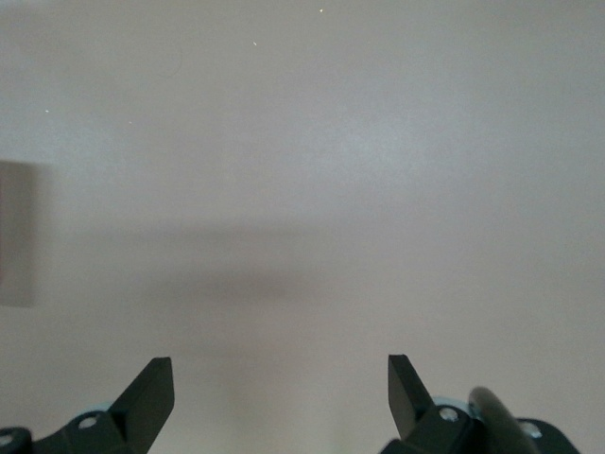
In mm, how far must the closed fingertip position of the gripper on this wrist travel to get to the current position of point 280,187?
461

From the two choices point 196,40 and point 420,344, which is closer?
point 196,40

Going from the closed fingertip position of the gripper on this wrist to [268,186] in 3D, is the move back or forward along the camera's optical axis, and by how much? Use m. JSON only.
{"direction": "forward", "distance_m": 0.442}

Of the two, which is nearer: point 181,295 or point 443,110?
point 443,110

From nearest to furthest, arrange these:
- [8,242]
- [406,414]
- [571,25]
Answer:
[406,414] → [571,25] → [8,242]

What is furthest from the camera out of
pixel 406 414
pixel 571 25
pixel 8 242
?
pixel 8 242

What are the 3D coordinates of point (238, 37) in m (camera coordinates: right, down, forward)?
(-0.105, -0.303, 0.577)

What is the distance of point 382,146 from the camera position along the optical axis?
591 mm

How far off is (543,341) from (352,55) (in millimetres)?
577

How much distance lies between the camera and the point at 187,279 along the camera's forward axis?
63.2 centimetres

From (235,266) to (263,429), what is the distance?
1.008ft

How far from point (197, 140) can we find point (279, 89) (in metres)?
0.16

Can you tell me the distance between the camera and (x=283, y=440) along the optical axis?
0.66m

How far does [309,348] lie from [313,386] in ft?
0.23

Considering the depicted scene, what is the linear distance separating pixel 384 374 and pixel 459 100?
47.5 centimetres

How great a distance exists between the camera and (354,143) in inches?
23.31

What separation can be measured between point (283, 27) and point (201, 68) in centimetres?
14.5

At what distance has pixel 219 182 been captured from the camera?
608mm

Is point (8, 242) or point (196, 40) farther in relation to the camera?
point (8, 242)

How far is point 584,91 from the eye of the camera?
567mm

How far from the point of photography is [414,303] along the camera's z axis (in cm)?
62.2

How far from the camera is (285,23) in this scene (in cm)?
57.2

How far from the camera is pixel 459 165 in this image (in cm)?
59.0

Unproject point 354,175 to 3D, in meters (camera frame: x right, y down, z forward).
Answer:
(0.080, -0.087, 0.598)

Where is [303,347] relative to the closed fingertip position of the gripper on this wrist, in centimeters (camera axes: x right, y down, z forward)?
(0.9, 14.8, 47.5)

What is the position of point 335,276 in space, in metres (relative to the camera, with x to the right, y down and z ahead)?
(0.051, 0.082, 0.621)

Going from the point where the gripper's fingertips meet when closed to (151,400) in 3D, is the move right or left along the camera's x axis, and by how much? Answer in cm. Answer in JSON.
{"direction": "left", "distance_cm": 4.4}
